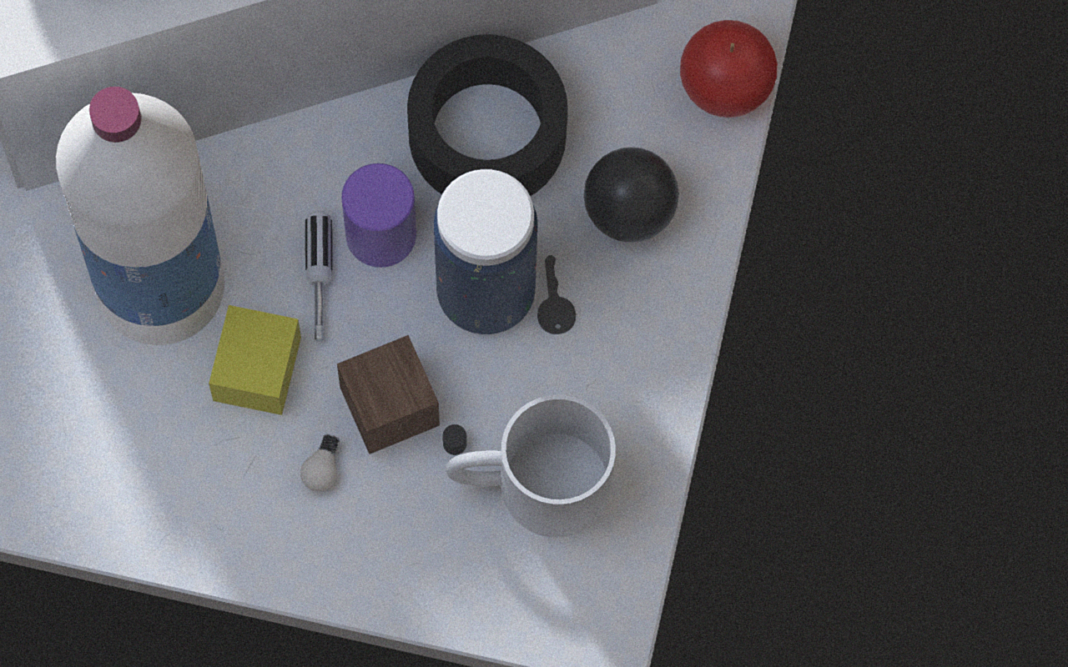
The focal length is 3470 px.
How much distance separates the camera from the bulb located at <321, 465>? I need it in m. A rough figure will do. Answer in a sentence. From where the picture was taken, the bulb located at <321, 465> is about 2.3 m away.
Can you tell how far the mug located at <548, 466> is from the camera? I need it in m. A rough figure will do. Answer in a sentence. Looking through the camera, the mug located at <548, 466> is about 2.3 m away.
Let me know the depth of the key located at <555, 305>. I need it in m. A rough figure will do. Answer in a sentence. The distance between the camera and the key located at <555, 305> comes out to 2.4 m.
